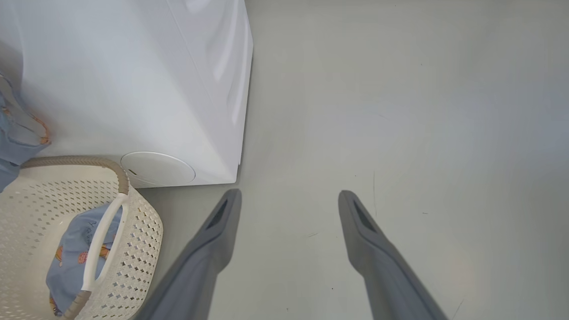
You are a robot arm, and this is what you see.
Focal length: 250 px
[request] Hey, which is nearer the camera, the surface at x=535, y=77 or the surface at x=487, y=297? Answer in JSON.
[reply] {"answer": "surface at x=487, y=297"}
[request] Find the depth of the surface at x=417, y=94. In mm, please. Roughly is fine. Answer in JSON.
[reply] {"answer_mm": 484}
[request] Tell me the distance from the camera to the surface at x=522, y=185. In mm, please. Roughly is fine. Answer in JSON.
[reply] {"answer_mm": 364}
